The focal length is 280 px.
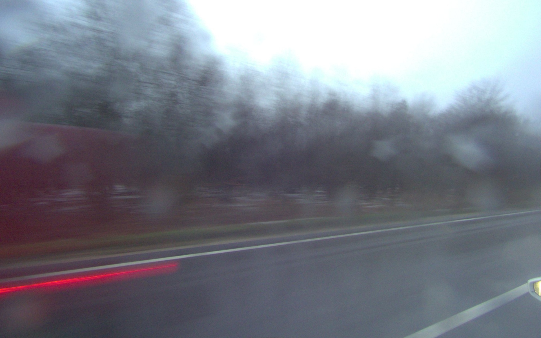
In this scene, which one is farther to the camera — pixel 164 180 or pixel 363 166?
pixel 363 166

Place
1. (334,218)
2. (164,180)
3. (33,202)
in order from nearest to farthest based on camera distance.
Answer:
(33,202) → (164,180) → (334,218)

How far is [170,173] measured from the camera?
2.14 meters

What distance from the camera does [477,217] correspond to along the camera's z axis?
388 inches

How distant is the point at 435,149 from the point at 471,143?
19.4ft

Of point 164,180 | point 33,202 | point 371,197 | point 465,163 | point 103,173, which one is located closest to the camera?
point 33,202

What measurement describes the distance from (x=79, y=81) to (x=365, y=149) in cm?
2002

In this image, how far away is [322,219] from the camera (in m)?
8.49

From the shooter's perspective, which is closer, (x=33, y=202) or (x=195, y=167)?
(x=33, y=202)

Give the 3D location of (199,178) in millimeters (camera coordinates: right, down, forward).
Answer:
(-592, 57, 2245)

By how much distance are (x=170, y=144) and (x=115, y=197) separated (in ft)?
1.77

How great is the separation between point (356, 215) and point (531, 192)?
1068 inches

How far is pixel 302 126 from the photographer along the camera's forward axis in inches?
657

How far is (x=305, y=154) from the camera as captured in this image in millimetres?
18248

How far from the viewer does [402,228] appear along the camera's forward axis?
25.2 ft

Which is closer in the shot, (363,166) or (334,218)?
(334,218)

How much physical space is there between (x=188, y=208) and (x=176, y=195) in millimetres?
128

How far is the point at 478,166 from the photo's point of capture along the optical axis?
86.8ft

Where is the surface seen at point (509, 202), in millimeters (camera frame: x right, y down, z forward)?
(12111, 1552, 14190)

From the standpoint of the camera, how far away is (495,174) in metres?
32.3

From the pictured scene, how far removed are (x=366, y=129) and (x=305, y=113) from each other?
4386mm

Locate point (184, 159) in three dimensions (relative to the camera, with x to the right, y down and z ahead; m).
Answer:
(-0.71, -0.09, 2.22)

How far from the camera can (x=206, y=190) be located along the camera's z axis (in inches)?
88.5
